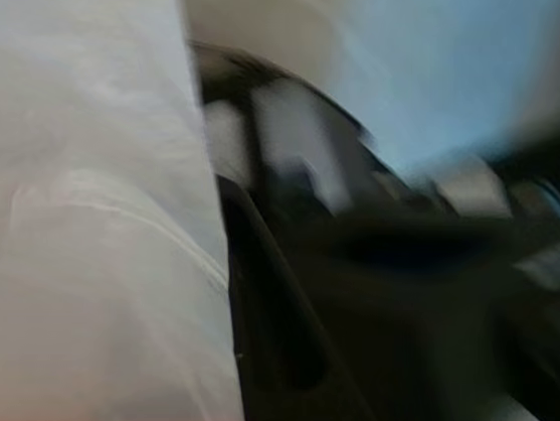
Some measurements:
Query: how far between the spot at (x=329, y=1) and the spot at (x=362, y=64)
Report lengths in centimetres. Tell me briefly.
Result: A string stretched from the spot at (x=329, y=1) to the spot at (x=362, y=64) would measure 12.1 cm.
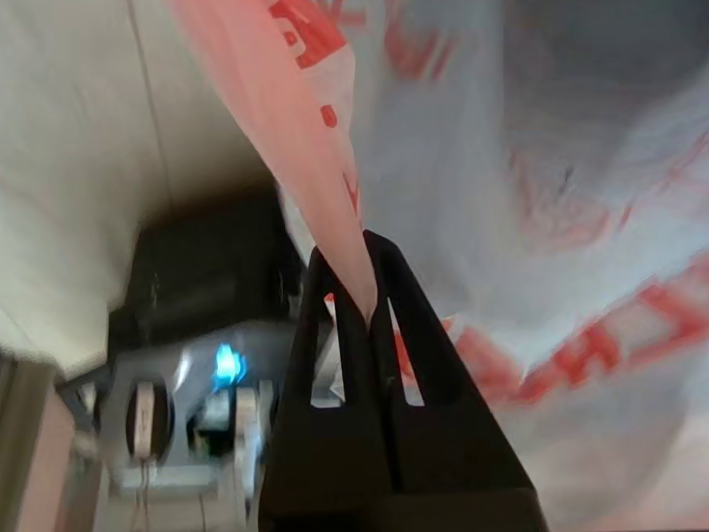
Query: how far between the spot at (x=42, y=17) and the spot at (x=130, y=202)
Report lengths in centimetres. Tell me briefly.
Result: A string stretched from the spot at (x=42, y=17) to the spot at (x=130, y=202) would measure 22.8 cm.
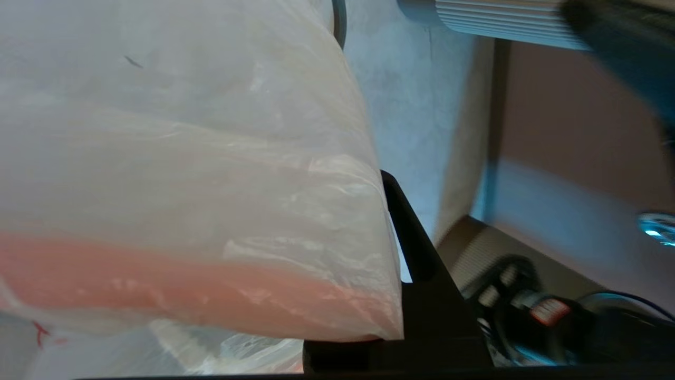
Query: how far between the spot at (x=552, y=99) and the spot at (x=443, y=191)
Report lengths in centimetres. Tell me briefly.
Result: A string stretched from the spot at (x=552, y=99) to the spot at (x=443, y=191) would measure 39.9 cm.
